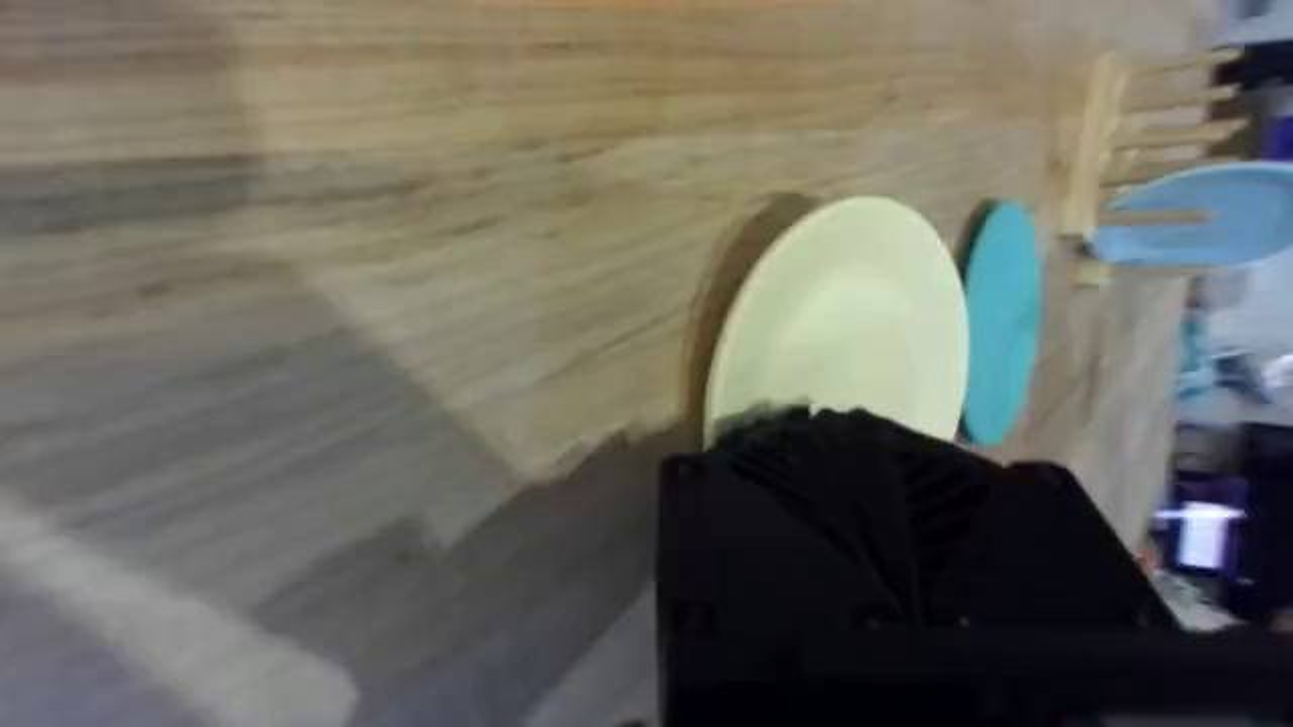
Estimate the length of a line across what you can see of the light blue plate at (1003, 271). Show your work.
Real size ≈ 11.5 cm
Edges: (999, 441), (1006, 203)
Size in the image = √((1006 − 999)² + (441 − 203)²) = 238 px
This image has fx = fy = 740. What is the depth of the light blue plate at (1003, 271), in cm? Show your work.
Depth = focal length × real size ÷ size in the image = 740 × 11.5 ÷ 238 = 35.8 cm
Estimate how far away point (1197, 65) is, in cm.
79.2
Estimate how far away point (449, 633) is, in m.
0.136
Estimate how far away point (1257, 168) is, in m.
0.380
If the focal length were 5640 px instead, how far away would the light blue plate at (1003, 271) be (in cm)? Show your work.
Depth = focal length × real size ÷ size in the image = 5640 × 11.5 ÷ 238 = 272.5 cm
